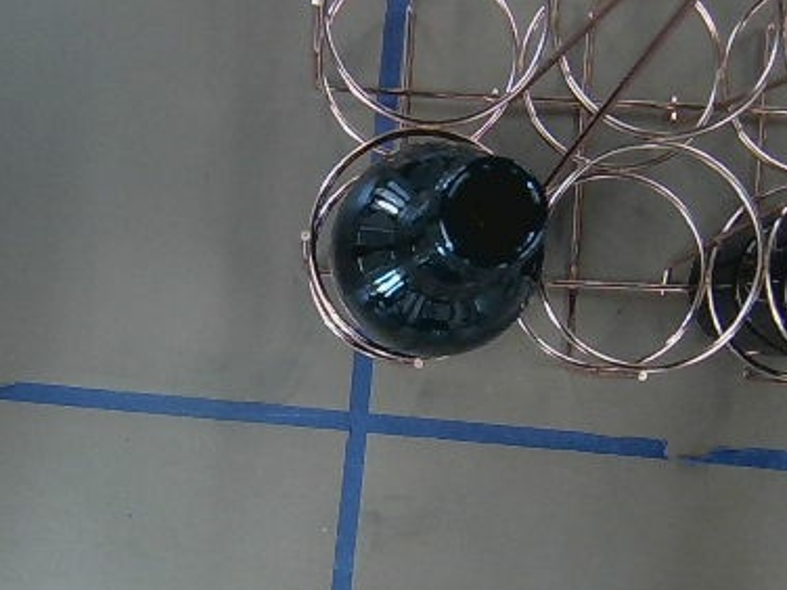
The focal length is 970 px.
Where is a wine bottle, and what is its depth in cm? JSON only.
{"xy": [440, 227], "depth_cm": 22.7}
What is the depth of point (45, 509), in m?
0.490
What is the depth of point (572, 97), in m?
0.471
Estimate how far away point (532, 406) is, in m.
0.482
